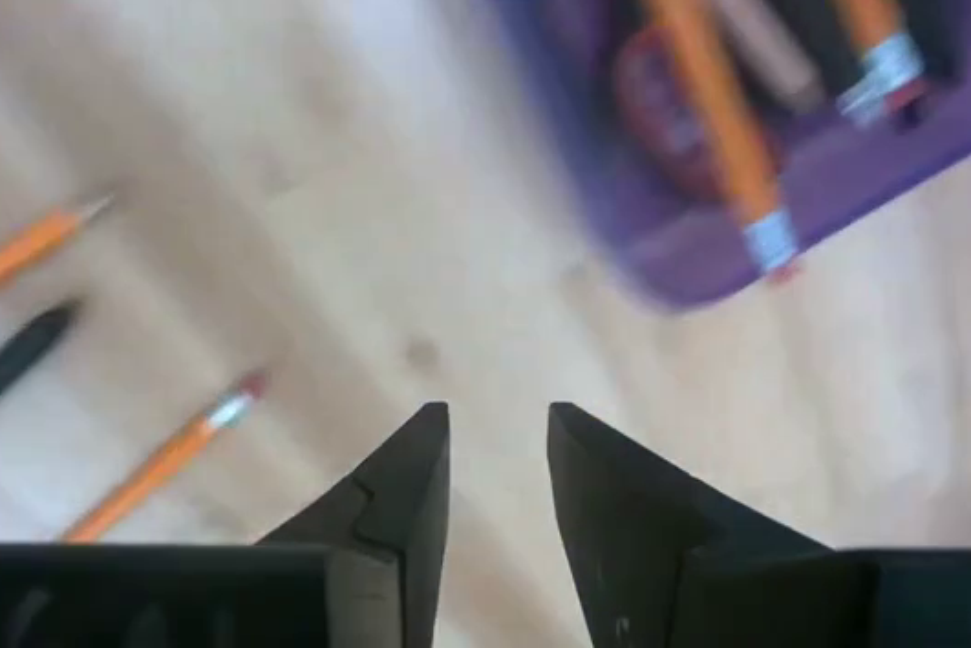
Is a 5 centimeters forward movement of the gripper going to undershoot the purple box at pixel (670, 238) with the fingertips?

Yep.

Is your hand currently to the right of the orange pencil at pixel (41, 238)?

Yep.

For the orange pencil at pixel (41, 238), the stationary target, which direction must the purple box at pixel (670, 238) be moved horizontally in the image?

left

